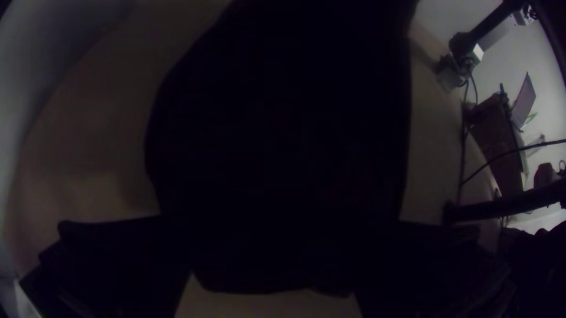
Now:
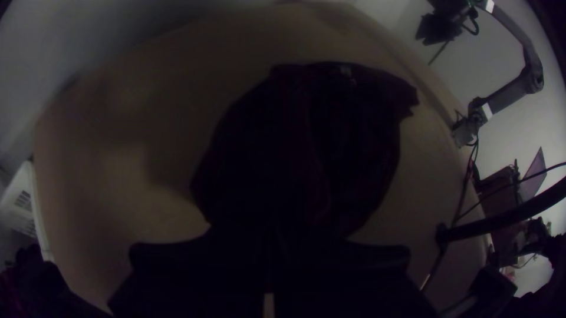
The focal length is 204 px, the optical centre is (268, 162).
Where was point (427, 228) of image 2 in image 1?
[432, 216]
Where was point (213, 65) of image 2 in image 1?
[114, 103]
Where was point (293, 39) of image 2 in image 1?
[208, 18]
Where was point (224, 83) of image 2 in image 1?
[132, 127]
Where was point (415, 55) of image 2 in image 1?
out of view
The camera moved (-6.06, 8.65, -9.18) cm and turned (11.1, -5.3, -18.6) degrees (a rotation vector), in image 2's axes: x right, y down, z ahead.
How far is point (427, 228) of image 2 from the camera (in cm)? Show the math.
Match in image 1: (432, 216)
Lens distortion: too large to triangulate
Depth ≈ 27.8 cm
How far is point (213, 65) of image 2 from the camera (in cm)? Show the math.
Match in image 1: (114, 103)
Lens distortion: too large to triangulate
Depth ≈ 35.0 cm
